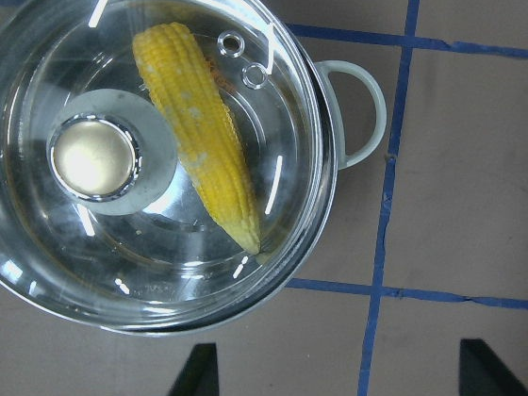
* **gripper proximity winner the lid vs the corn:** the lid
